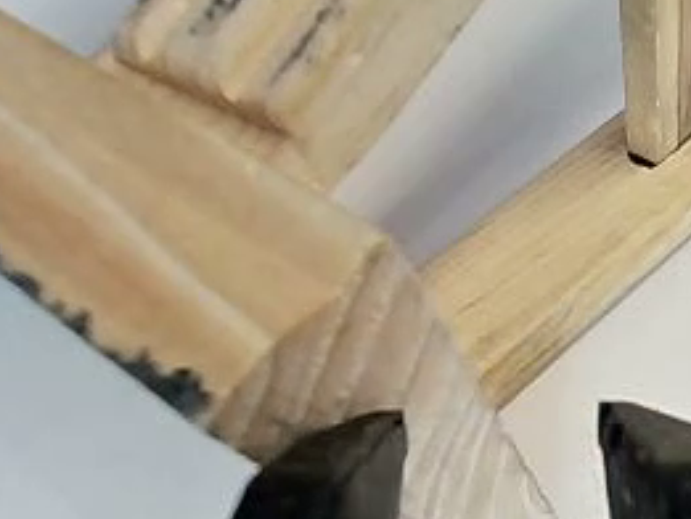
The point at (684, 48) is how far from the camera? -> 7.5 inches.
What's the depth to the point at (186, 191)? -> 4.0 inches.
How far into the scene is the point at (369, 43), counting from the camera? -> 4.2 inches.
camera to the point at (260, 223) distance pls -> 3.9 inches.
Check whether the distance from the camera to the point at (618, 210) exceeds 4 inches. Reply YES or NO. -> YES.
